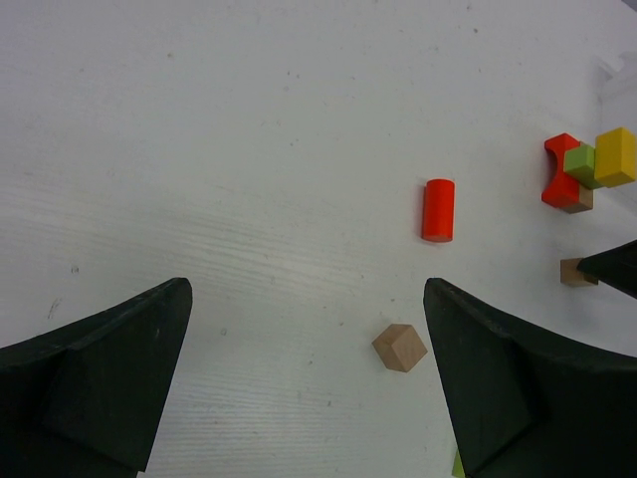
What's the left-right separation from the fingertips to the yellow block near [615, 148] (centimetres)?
Should be 30.4 cm right.
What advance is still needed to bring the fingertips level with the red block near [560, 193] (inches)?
9.0 in along the approach axis.
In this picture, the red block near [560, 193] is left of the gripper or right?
Right for the red block near [560, 193].
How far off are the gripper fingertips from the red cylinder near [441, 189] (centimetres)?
Around 22.4 cm, I'd say.
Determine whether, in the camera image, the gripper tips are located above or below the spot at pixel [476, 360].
In the camera image, the gripper tips are above the spot at pixel [476, 360].
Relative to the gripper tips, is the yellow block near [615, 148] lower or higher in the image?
The yellow block near [615, 148] is higher in the image.
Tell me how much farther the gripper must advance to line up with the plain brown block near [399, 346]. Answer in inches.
The plain brown block near [399, 346] is 1.9 in ahead.
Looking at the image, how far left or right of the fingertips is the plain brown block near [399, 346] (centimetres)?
About 6.2 cm right.
